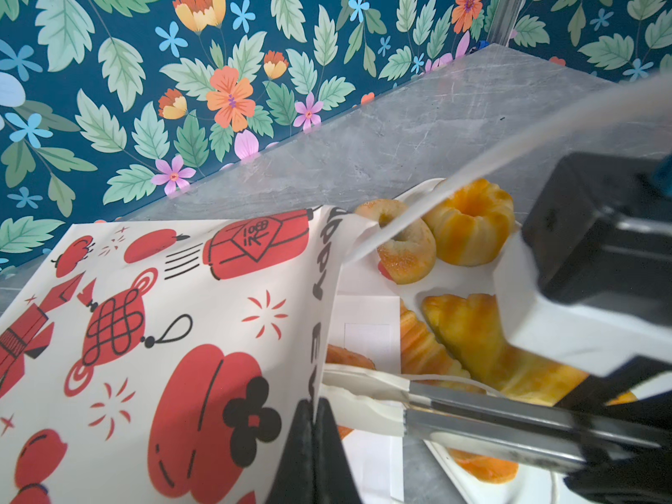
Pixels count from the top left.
Q1. how far away is the surface at <248, 159> from the camera in this shot
In inches, please.
A1. 18.3 inches

Q2. Estimate how far from the lens the surface at <236, 255> is. In inches, please.
A2. 6.1 inches

Q3. Note to self: check how much farther the surface at <399, 486> is from the camera than the surface at <292, 351>. In inches, please.
A3. 3.6 inches

Q4. Estimate depth: the surface at <26, 222>. In inches, please.
A4. 13.3 inches

Q5. The surface at <633, 252> is it farther from camera than the surface at <171, 258>?
A5. no

Q6. Determine the distance from the surface at <171, 258> to the surface at <633, 252>. In inches, please.
A6. 7.8 inches

